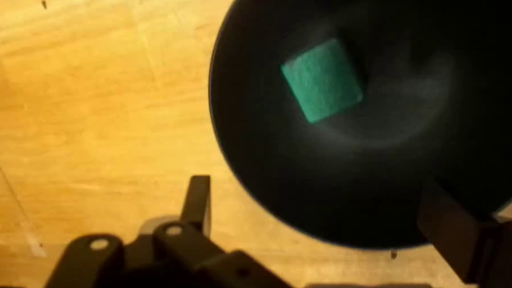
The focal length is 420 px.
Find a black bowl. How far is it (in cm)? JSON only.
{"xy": [490, 98], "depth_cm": 23.5}
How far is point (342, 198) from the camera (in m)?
0.270
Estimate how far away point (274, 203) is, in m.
0.259
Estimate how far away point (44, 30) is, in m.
0.353
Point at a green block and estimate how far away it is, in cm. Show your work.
Position in the image: (322, 80)
Endpoints: (294, 96), (357, 64)
Apparent span = sqrt((357 - 294)^2 + (96 - 64)^2) = 71 px
Physical span: about 4.4 cm
Distance from the camera = focal length * physical span / apparent span = 420 * 4.4 / 71 = 26.0 cm
